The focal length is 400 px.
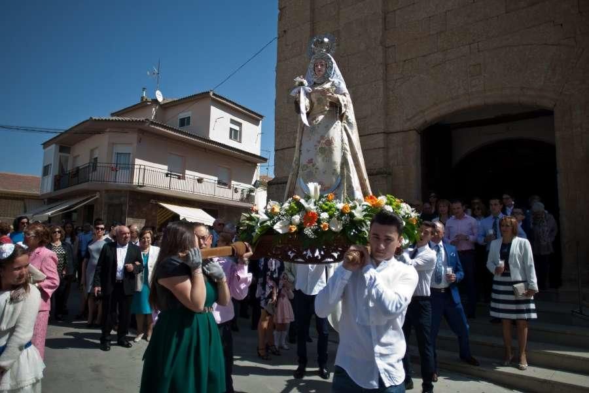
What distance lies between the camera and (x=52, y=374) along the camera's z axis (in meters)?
4.60

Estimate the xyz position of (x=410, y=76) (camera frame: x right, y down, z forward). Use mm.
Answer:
(2391, -2485, 8336)

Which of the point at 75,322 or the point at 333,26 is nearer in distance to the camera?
the point at 75,322

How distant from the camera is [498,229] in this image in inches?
244

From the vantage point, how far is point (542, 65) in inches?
273

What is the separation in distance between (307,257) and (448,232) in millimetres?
4509

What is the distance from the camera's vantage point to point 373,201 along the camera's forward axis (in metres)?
2.79

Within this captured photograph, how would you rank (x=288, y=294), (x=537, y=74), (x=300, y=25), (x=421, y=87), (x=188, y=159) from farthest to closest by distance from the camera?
(x=188, y=159) > (x=300, y=25) > (x=421, y=87) > (x=537, y=74) > (x=288, y=294)

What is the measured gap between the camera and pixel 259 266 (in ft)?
20.2

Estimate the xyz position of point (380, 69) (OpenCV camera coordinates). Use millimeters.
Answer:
(1831, -2709, 8570)

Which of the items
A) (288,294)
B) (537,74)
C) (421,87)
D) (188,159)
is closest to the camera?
(288,294)

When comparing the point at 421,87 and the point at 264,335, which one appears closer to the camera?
the point at 264,335

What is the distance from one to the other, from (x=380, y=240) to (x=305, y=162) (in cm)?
306

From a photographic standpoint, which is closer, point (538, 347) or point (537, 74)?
point (538, 347)

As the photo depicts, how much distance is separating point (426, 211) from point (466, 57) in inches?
124

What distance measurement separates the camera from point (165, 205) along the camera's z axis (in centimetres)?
2202

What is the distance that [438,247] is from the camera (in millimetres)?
4977

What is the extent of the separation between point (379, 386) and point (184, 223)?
1526 millimetres

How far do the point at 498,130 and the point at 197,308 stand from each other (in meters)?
8.96

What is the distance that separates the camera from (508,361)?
4684 mm

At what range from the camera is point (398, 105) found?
8430 millimetres

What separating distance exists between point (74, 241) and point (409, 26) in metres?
9.58

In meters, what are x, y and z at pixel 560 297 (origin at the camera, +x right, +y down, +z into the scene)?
(3.98, 1.51, 6.03)
